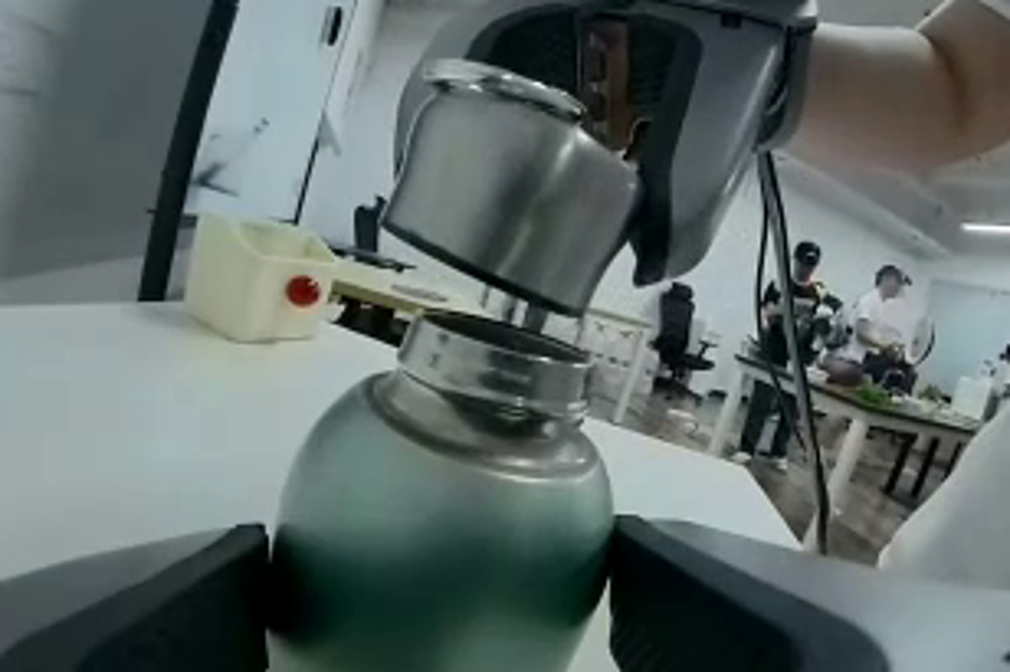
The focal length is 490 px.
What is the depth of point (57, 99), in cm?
72.3
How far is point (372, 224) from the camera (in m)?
4.252
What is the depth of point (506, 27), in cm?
14.9
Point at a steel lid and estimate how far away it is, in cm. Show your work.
Pixel: (513, 185)
Endpoints: (475, 277), (550, 88)
Span in pixels = √((550 - 475)² + (277 - 88)²) = 203 px
Real span ≈ 3.6 cm
Distance = focal length · real span / span in pixels = 490 · 3.6 / 203 = 8.7 cm
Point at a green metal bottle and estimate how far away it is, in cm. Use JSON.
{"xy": [427, 585], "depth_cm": 8.0}
